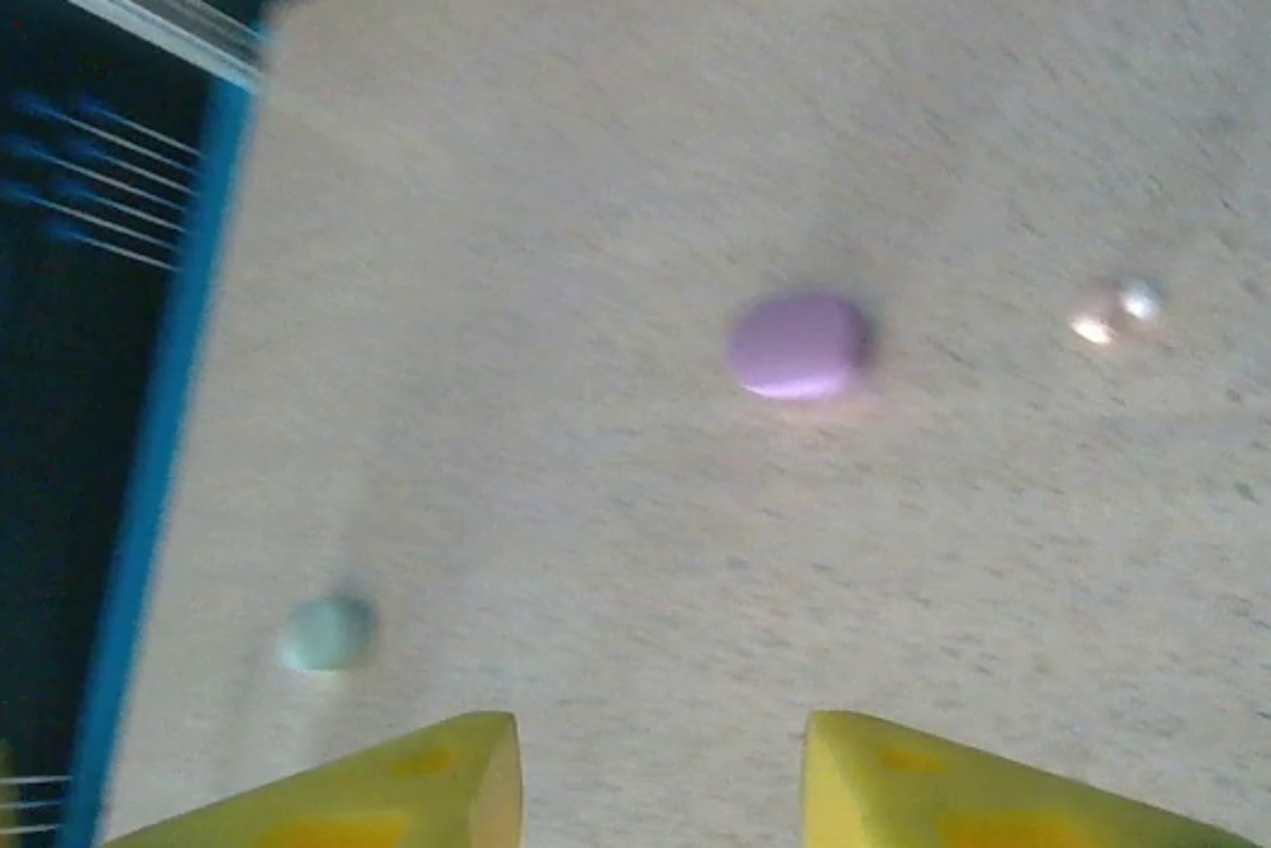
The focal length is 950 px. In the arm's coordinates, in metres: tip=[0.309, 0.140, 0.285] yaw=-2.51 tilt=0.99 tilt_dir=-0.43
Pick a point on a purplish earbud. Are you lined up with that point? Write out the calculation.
Purplish earbud: at (800, 345)
Going straight down, the gripper lands at: (1173, 754)
Offset right in the picture ≈ -0.104 m
Offset up in the picture ≈ 0.158 m
Picture right, in the arm's axes = (cos(yaw), sin(yaw)) = (cos(-2.51), sin(-2.51)) = (-0.807, -0.590)
Picture up, in the arm's axes = (-sin(yaw), cos(yaw)) = (0.590, -0.807)
Move = offset right × picture right + offset up × picture up = -0.104 × (-0.807, -0.590) + 0.158 × (0.590, -0.807) = (0.177, -0.066) m
New position = tip + move = (0.309, 0.140) + (0.177, -0.066) = (0.486, 0.074) m
Distance to move = √(0.177² + (-0.066)²) = 0.189 m
Lined up (within 0.02 m)? 0.189 ≥ 0.02, so no
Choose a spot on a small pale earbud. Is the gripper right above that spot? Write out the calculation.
Small pale earbud: at (1118, 311)
Going straight down, the gripper lands at: (1173, 754)
Offset right in the picture ≈ 0.009 m (as if seen from straight overhead; perspective puts the point's pixel left of the landing spot)
Offset up in the picture ≈ 0.148 m
Picture right, in the arm's axes = (cos(yaw), sin(yaw)) = (cos(-2.51), sin(-2.51)) = (-0.807, -0.590)
Picture up, in the arm's axes = (-sin(yaw), cos(yaw)) = (0.590, -0.807)
Move = offset right × picture right + offset up × picture up = 0.009 × (-0.807, -0.590) + 0.148 × (0.590, -0.807) = (0.080, -0.125) m
New position = tip + move = (0.309, 0.140) + (0.080, -0.125) = (0.389, 0.015) m
Distance to move = √(0.080² + (-0.125)²) = 0.148 m
Lined up (within 0.02 m)? 0.148 ≥ 0.02, so no
